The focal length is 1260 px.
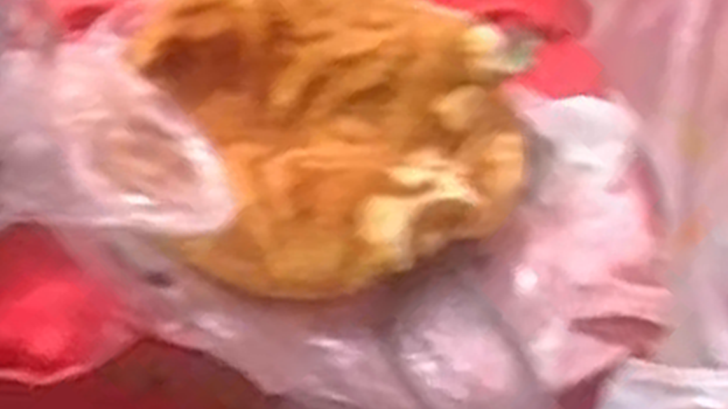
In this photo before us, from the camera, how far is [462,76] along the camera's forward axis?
813 millimetres

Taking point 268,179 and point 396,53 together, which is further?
point 396,53

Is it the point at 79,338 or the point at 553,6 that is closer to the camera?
the point at 79,338

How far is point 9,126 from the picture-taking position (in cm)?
73.0

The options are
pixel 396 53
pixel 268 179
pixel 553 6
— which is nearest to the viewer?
pixel 268 179

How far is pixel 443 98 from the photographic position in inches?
31.95

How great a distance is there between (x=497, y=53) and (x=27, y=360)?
1.172 feet

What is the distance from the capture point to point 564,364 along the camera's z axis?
78.0 centimetres

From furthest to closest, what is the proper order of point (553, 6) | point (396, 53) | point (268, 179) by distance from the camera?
point (553, 6), point (396, 53), point (268, 179)

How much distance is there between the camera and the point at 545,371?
2.550 ft

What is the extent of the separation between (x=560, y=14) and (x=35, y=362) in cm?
83.0

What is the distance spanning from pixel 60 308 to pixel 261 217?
14.1 cm

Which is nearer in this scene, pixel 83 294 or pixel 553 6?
pixel 83 294

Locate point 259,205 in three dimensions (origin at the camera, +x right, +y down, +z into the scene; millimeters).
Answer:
(-61, 1, 732)

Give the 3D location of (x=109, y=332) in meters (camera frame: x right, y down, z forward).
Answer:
(-0.154, 0.078, 0.758)

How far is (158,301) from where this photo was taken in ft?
2.46

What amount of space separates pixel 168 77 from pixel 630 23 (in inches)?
28.63

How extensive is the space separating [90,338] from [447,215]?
8.99 inches

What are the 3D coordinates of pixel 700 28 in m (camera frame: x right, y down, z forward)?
(0.357, -0.187, 1.370)

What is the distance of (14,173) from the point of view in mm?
691

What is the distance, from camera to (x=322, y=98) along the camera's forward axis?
825mm

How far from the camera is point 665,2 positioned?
138.5cm

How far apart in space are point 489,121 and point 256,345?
20.7 centimetres
